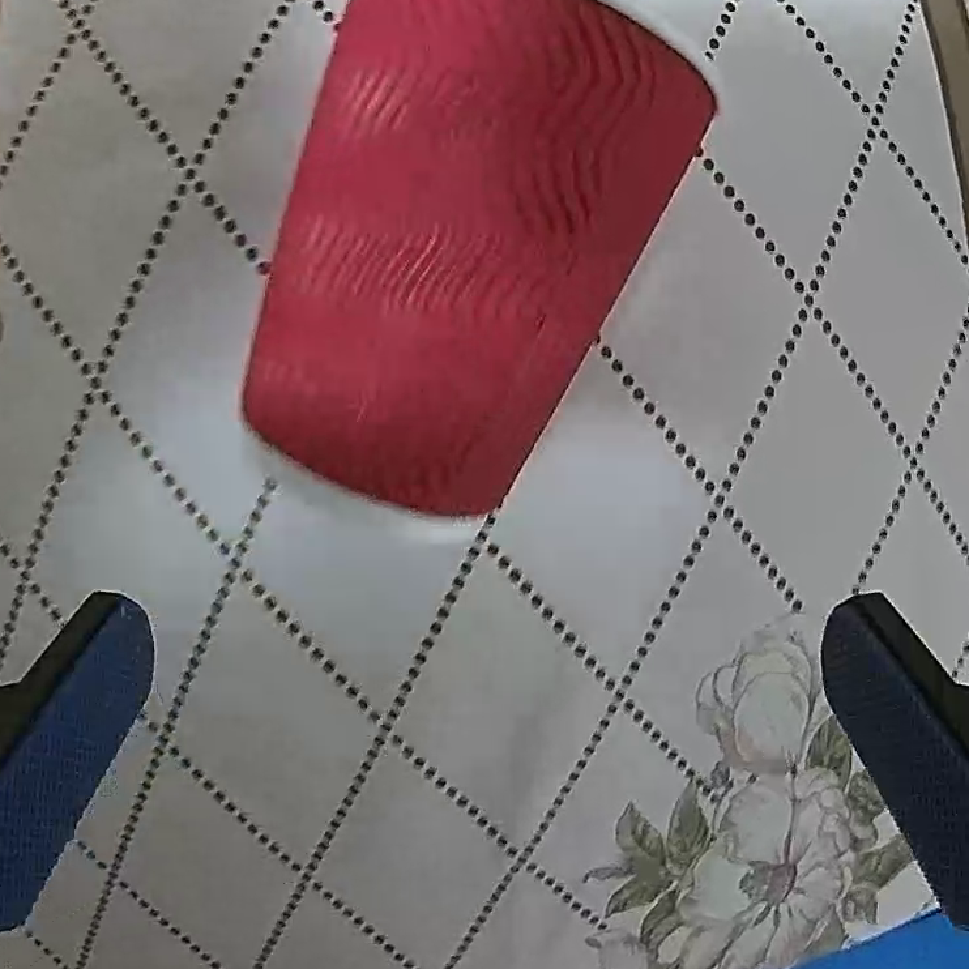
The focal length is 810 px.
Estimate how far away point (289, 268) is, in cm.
15.5
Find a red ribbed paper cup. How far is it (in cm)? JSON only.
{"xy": [468, 240], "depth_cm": 14.0}
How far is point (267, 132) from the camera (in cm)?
20.5
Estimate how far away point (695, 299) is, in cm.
21.7
